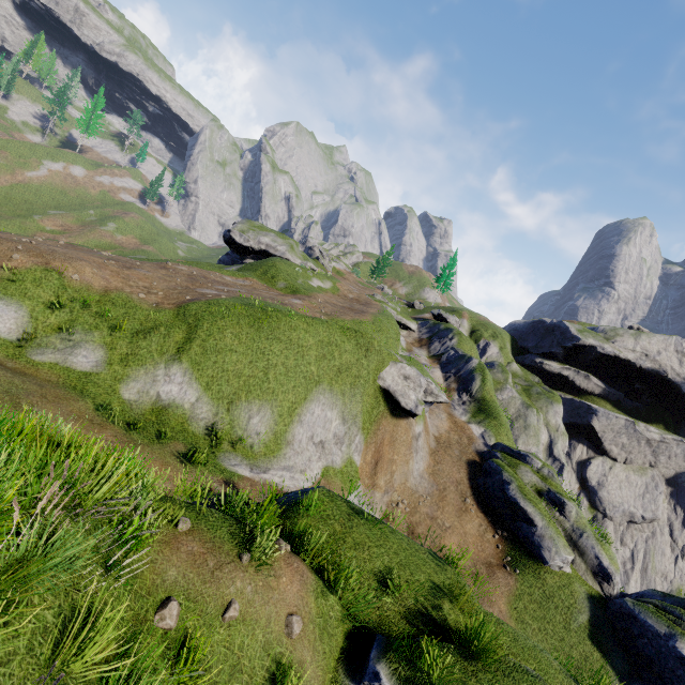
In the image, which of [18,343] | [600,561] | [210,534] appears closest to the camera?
[210,534]

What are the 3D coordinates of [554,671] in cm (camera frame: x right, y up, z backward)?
(451, -699, -727)

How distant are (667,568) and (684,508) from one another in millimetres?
8027

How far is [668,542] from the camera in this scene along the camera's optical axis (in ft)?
136

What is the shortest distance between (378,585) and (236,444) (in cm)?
913

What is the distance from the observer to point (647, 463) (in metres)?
44.3

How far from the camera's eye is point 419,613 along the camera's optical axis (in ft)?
23.6

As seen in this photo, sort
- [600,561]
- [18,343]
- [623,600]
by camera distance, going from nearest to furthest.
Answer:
1. [18,343]
2. [623,600]
3. [600,561]

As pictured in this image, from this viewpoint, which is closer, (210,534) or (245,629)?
(245,629)

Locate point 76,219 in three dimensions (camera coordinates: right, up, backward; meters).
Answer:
(-51.25, 23.62, -66.00)

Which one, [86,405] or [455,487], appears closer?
[86,405]

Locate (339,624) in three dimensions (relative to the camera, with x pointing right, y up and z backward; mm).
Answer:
(-51, -5346, -6492)

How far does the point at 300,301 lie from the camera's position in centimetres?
2755

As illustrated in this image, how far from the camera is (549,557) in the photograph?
674 inches

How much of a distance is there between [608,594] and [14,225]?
277 ft

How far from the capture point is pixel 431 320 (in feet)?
161

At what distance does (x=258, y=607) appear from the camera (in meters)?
5.59

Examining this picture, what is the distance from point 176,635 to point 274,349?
521 inches

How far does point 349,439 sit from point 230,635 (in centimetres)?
1347

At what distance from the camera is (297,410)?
1700 centimetres

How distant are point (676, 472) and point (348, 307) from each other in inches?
1902

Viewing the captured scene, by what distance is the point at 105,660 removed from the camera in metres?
3.87

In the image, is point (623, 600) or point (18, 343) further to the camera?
point (623, 600)
